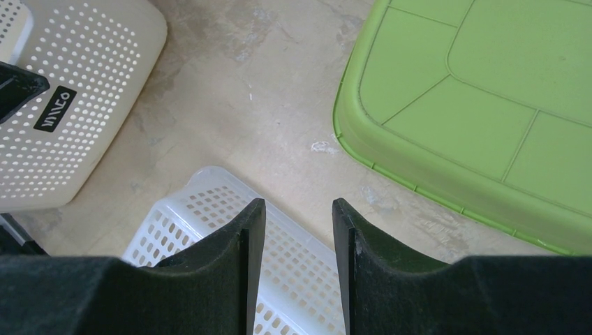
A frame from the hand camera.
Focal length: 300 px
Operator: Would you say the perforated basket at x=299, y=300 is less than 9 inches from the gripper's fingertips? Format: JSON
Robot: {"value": true}
